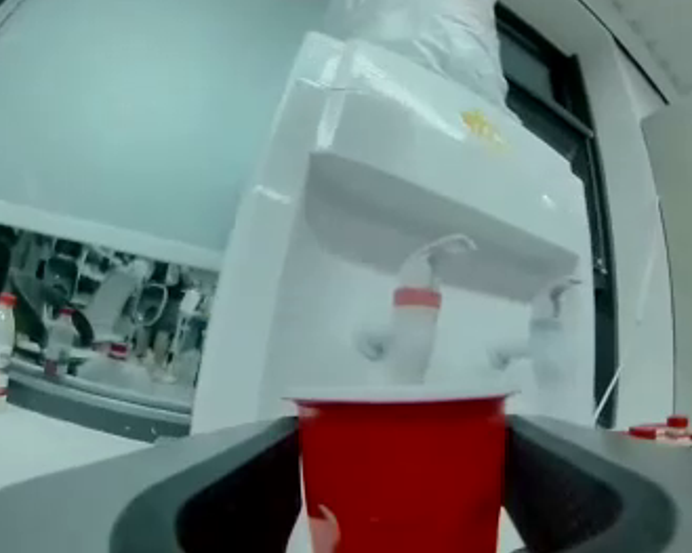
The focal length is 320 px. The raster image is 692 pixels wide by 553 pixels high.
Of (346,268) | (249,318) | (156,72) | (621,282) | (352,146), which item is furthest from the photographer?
(621,282)

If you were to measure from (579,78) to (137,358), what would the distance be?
8.389 feet

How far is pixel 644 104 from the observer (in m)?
1.20

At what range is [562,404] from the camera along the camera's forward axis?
221 mm

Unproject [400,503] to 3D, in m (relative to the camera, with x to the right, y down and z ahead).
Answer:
(0.014, 0.067, 0.082)

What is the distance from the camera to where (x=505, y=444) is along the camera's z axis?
88 mm

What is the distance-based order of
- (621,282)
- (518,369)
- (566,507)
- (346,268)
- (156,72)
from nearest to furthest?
(566,507) → (346,268) → (518,369) → (156,72) → (621,282)

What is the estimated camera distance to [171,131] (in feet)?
2.52

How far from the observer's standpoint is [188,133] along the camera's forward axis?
78.3 cm

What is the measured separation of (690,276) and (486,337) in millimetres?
1315

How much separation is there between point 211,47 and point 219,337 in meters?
1.07

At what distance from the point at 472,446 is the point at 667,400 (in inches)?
55.07

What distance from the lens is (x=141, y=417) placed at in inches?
24.66

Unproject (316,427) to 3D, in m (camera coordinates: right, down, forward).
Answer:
(-0.010, 0.045, 0.092)

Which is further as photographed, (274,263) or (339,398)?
(274,263)

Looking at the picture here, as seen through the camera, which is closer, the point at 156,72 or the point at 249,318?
the point at 249,318

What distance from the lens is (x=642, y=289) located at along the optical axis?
3.154ft

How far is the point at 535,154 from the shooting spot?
231mm

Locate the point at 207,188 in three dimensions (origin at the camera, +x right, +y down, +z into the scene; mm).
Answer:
(-360, -222, 784)

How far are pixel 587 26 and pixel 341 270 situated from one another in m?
2.35

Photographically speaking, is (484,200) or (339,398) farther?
(484,200)

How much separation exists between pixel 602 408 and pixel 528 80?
70.26 inches

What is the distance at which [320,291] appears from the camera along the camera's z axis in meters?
0.19
